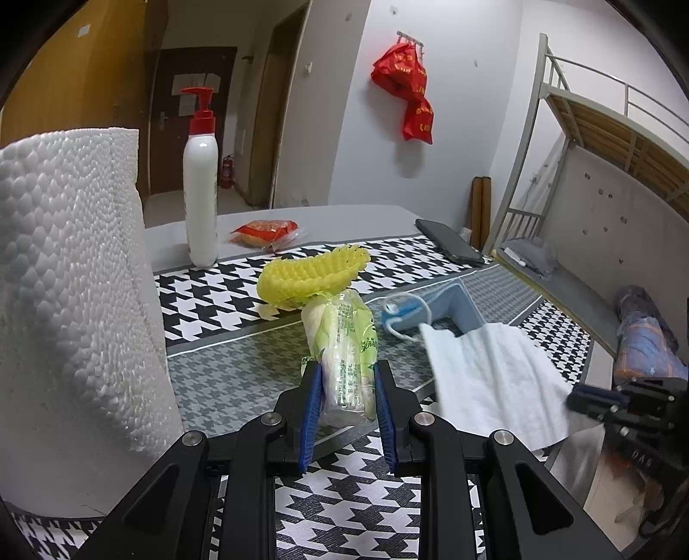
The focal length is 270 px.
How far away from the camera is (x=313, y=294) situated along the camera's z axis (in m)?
0.147

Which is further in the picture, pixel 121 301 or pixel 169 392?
pixel 169 392

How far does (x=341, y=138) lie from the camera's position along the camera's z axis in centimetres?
114.8

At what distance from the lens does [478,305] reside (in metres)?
0.308

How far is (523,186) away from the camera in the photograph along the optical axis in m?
1.734

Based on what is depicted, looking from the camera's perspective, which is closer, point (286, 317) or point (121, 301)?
point (121, 301)

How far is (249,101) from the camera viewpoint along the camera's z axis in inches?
87.06

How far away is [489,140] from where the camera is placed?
67.00 inches

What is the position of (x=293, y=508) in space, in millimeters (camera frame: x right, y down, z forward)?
(-29, 112, 108)

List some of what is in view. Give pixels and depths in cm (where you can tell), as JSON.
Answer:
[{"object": "red snack packet", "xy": [264, 231], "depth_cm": 31.7}, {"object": "tabletop", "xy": [241, 370], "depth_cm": 17.7}, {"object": "dark phone", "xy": [450, 242], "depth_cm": 43.9}, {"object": "clear green-printed packet", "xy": [345, 349]}, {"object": "paper towel roll", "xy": [73, 301]}, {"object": "white pump bottle", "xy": [200, 181], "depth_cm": 21.2}]

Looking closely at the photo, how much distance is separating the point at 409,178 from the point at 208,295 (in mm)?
1599

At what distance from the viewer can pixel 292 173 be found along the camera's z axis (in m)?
1.633

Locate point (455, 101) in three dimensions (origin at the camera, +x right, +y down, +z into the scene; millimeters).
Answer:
(733, -1338, 1301)

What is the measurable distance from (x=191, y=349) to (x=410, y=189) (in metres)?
1.692

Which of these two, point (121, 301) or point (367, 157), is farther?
point (367, 157)

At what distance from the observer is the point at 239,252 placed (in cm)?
30.7

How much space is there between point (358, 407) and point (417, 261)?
303 mm

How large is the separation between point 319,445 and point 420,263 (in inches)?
11.53
